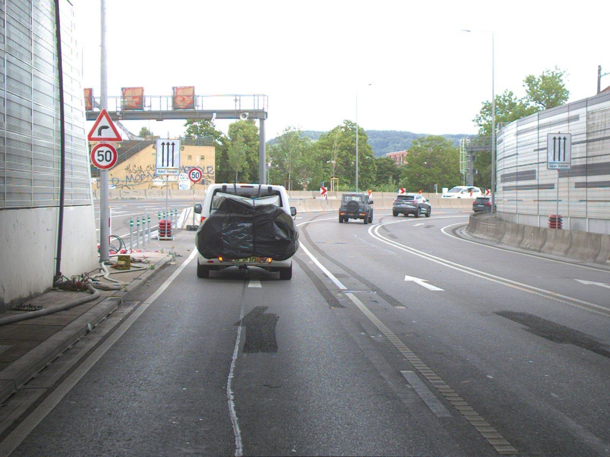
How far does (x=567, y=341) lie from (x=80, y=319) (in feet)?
19.1

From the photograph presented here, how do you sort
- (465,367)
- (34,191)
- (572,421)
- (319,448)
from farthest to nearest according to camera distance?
(34,191), (465,367), (572,421), (319,448)

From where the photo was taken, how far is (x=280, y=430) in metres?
8.88

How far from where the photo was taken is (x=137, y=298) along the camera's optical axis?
788 inches

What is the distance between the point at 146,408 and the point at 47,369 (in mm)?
2421

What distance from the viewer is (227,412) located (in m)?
9.64

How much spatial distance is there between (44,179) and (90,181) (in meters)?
4.70

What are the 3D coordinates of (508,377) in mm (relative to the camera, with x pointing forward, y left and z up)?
(11546, -1802, -1314)

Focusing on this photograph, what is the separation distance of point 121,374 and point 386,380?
2337 mm

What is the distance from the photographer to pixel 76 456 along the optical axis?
312 inches

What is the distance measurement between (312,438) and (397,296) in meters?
12.7

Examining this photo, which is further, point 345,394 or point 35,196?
point 35,196

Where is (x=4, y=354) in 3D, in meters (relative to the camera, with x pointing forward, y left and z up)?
(12.31, 2.82, -1.18)

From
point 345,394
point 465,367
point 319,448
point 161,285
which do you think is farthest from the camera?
point 161,285

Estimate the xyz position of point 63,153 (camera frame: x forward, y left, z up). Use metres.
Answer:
(20.64, 3.81, 1.18)

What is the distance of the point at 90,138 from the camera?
77.7 feet

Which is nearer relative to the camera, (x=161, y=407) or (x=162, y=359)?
(x=161, y=407)

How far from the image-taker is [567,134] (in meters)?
44.8

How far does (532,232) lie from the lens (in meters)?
47.8

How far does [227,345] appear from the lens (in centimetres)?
1386

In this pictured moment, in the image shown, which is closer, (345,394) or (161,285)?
(345,394)

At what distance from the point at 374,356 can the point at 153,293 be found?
27.3 ft

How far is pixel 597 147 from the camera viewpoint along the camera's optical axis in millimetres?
44471
